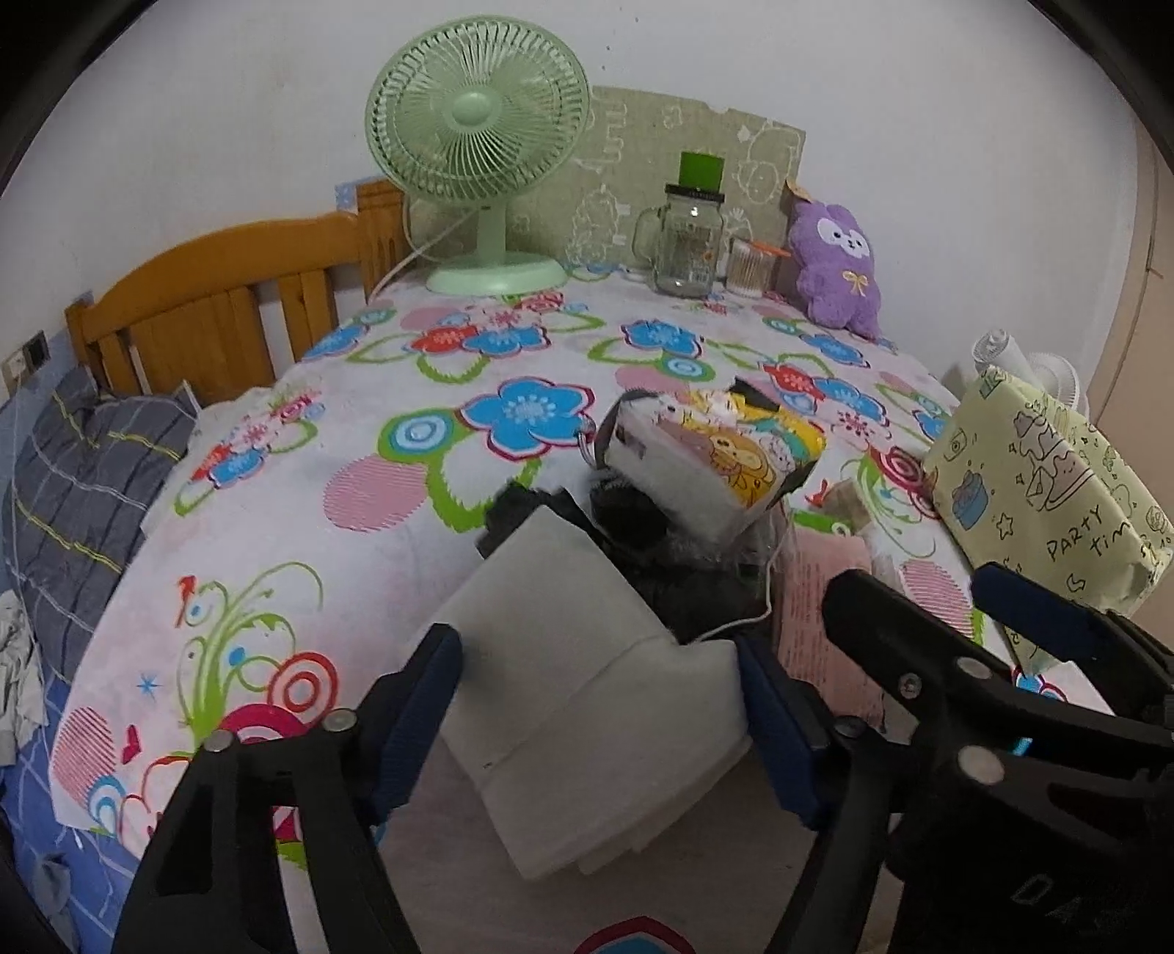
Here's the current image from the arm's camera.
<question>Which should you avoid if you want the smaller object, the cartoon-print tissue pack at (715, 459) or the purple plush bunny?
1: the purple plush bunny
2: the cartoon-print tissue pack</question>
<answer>1</answer>
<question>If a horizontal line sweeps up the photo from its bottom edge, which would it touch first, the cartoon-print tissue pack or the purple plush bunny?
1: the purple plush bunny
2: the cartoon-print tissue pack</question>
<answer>2</answer>
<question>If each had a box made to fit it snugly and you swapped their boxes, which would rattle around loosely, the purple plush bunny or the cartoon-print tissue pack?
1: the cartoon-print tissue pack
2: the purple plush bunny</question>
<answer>1</answer>
